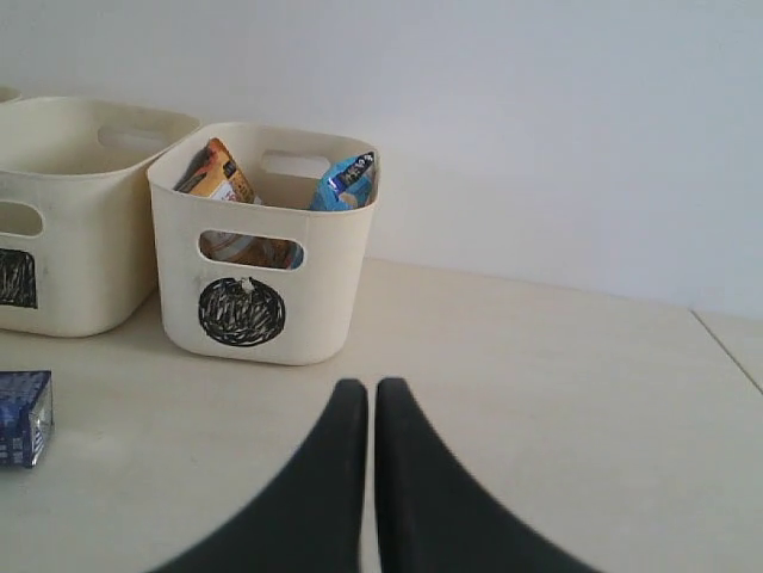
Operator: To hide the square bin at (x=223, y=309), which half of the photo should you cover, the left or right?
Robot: left
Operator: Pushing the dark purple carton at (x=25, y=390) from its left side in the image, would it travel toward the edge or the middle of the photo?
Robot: the middle
